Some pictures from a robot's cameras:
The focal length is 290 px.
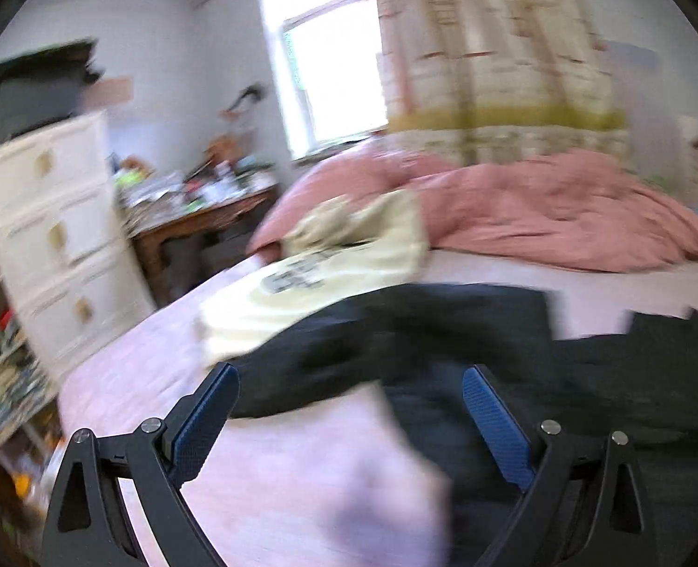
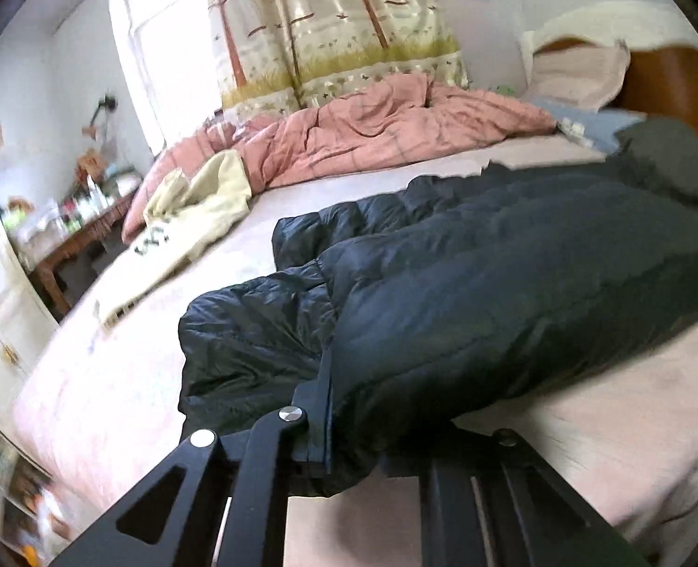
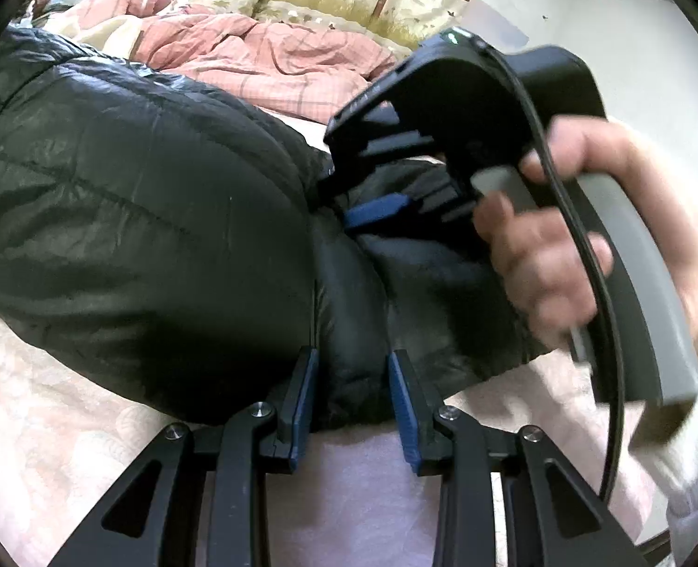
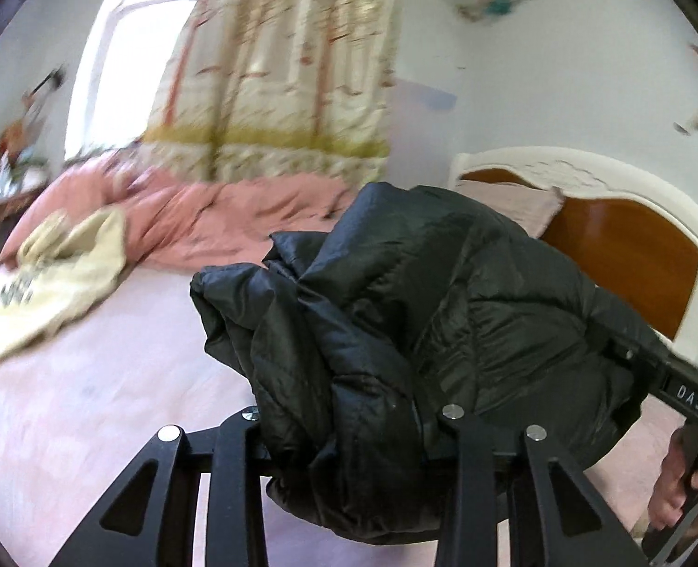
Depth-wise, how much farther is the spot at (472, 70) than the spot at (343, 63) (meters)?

0.185 meters

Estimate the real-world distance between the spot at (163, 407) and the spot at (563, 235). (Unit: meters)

1.206 meters

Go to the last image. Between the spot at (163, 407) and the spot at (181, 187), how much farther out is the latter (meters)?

0.434 meters

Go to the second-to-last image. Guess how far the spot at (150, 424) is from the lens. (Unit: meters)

0.079 meters

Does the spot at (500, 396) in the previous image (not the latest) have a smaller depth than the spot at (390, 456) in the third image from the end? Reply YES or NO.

NO

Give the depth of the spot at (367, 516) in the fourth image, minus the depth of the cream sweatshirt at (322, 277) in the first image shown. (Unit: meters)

-0.436 meters

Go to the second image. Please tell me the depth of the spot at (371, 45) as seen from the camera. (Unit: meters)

0.965 meters

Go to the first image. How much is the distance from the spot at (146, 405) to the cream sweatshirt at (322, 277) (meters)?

0.367 meters

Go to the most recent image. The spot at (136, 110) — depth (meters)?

1.006 meters

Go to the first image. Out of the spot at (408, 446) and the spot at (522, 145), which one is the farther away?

the spot at (522, 145)

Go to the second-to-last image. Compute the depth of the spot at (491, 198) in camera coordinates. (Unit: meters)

0.108 meters

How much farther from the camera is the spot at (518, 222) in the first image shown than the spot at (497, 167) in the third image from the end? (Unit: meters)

0.194 meters

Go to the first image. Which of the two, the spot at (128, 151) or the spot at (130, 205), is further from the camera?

the spot at (128, 151)

